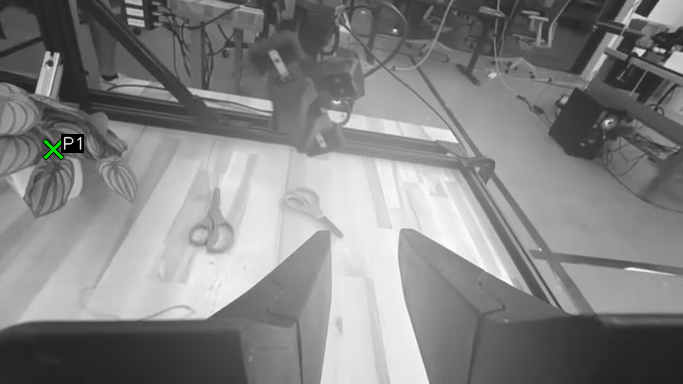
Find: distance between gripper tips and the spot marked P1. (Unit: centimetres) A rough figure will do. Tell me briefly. The distance from the fingertips to the spot marked P1 is 42cm.
